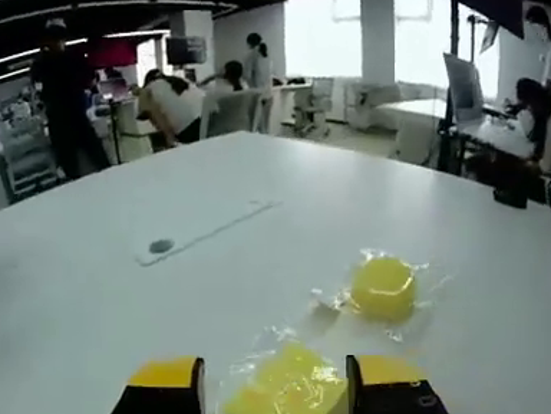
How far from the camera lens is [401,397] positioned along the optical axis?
0.069m

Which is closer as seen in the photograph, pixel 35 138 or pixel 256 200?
pixel 256 200

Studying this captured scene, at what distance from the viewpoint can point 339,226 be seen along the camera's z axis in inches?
20.37

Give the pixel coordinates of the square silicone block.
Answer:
(289, 397)

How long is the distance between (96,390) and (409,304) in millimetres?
360

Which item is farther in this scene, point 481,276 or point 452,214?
point 452,214

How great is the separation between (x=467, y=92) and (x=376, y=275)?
875 mm

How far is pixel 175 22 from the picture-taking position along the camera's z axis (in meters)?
5.891

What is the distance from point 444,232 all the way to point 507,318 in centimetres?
22.0

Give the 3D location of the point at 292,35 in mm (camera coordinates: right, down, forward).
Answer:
(326, -3373, 5299)

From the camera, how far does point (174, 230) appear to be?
1.708ft

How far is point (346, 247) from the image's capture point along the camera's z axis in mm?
457

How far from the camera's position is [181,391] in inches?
3.10

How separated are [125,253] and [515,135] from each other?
4.109ft

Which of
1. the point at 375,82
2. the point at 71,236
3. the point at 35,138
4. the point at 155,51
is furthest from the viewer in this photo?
the point at 155,51

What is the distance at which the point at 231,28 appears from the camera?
610.6 centimetres

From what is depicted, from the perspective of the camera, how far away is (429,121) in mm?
1950

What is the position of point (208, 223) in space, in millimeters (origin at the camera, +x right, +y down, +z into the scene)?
(-121, 30, 542)
